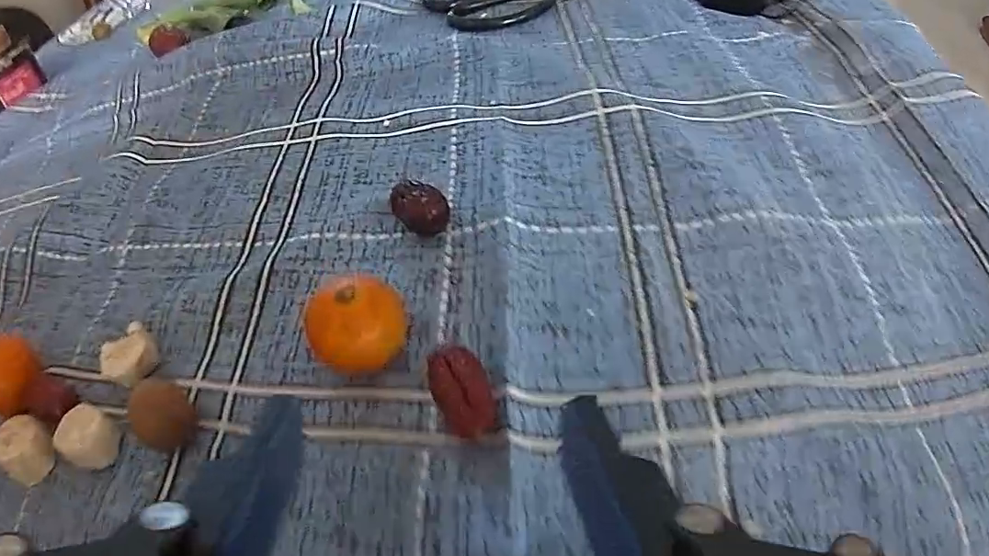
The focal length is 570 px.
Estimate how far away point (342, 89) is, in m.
0.300
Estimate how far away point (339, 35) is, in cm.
34.9
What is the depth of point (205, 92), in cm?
32.7
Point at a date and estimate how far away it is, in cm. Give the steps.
Pixel: (462, 393)
Edge pixels: (441, 346), (483, 435)
Apparent size = sqrt((483 - 441)^2 + (435 - 346)^2) = 98 px
True size ≈ 2.7 cm
Distance from the camera = focal length * true size / apparent size = 570 * 2.7 / 98 = 15.7 cm
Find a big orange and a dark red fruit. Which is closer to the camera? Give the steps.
Big orange: at (355, 327), depth ≈ 16.2 cm
Dark red fruit: at (422, 207), depth ≈ 20.7 cm
Comparison: 16.2 < 20.7
Closer to the camera: big orange
